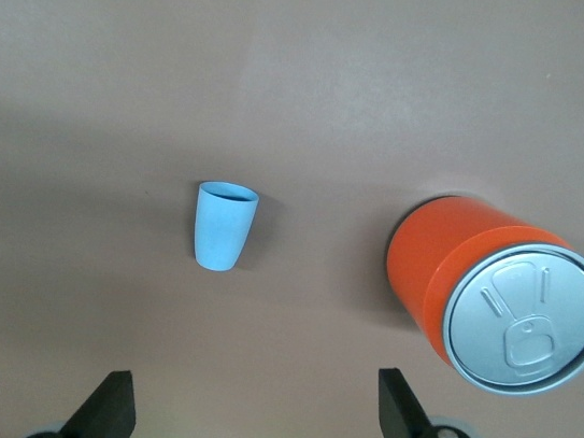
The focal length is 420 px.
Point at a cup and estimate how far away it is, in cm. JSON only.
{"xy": [225, 211], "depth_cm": 52.2}
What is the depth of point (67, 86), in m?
0.548
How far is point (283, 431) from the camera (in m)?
0.686
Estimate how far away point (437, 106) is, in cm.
55.0
